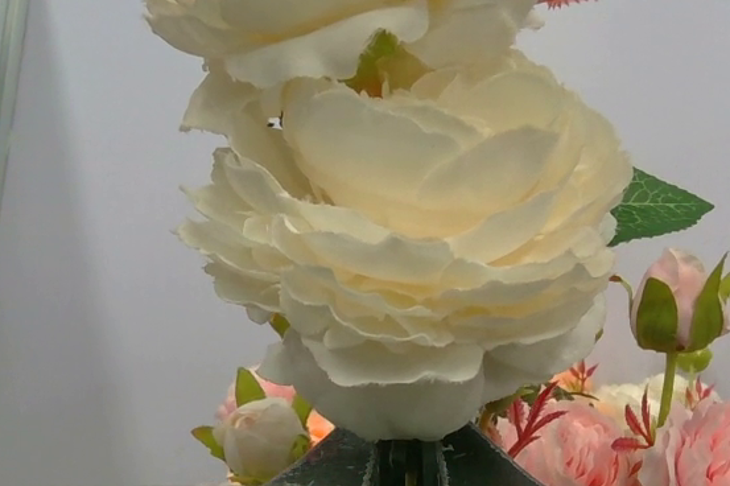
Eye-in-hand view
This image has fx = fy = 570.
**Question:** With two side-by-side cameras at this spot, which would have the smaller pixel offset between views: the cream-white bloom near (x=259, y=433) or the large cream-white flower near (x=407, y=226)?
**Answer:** the cream-white bloom

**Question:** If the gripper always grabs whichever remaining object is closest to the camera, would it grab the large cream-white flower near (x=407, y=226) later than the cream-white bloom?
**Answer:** no

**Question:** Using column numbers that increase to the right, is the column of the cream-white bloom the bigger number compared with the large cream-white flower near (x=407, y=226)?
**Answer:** no

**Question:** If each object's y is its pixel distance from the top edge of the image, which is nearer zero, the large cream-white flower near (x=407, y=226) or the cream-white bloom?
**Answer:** the large cream-white flower

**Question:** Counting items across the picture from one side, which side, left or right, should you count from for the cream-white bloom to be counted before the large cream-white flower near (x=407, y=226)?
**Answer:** left

